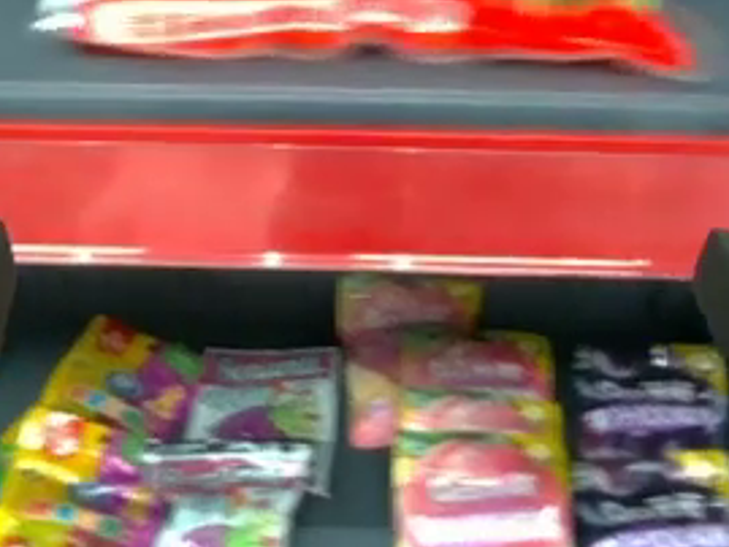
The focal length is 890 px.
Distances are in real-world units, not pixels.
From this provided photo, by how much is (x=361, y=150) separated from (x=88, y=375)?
480mm

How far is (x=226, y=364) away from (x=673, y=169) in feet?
1.62

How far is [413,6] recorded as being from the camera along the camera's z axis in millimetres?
260

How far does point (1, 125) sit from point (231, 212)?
0.219 ft

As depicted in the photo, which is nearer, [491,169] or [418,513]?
[491,169]

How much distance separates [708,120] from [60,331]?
0.58 m

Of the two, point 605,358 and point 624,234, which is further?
point 605,358

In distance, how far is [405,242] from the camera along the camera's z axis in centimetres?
25.2

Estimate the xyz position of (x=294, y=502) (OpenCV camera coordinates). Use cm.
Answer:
(-4.6, 15.0, 58.0)

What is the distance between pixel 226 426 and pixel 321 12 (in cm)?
43.3

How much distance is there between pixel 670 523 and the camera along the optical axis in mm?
609

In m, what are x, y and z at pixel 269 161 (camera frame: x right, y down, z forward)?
(-0.026, -0.030, 0.242)

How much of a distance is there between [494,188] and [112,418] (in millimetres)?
464

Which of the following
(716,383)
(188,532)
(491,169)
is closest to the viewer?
(491,169)

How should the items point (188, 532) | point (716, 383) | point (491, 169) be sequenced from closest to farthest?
point (491, 169), point (188, 532), point (716, 383)

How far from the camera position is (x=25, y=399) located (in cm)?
65.9

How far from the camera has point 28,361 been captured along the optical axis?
68.6 cm

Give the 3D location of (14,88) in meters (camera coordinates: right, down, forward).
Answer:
(-0.098, -0.052, 0.246)

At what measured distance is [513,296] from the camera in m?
0.72

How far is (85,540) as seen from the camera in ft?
1.87

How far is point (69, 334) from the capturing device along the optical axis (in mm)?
706

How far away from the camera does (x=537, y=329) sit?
728 mm

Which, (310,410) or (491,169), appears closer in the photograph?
(491,169)
